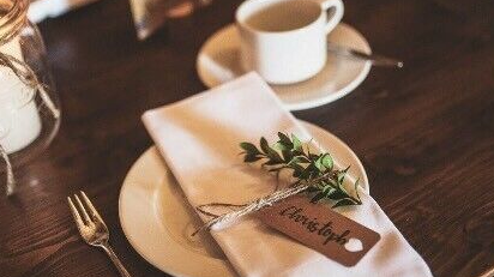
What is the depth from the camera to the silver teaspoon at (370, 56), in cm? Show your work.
Edges: (327, 48), (402, 67)
Real size parallel to the image plane ~ 9.1 cm
Size in pixels = sqrt((402 - 327)**2 + (67 - 48)**2) = 77 px
Focal length ~ 710 px
Depth = focal length * real size / size in pixels = 710 * 9.1 / 77 = 83.9 cm
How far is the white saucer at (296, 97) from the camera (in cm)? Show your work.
Edges: (195, 66), (371, 65)
Real size parallel to the image plane ~ 20.8 cm
Size in pixels = sqrt((371 - 195)**2 + (66 - 65)**2) = 176 px
Depth = focal length * real size / size in pixels = 710 * 20.8 / 176 = 83.9 cm
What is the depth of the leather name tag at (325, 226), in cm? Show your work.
Edges: (263, 207), (363, 257)
Real size parallel to the image plane ~ 9.4 cm
Size in pixels = sqrt((363 - 263)**2 + (257 - 207)**2) = 112 px
Depth = focal length * real size / size in pixels = 710 * 9.4 / 112 = 59.6 cm
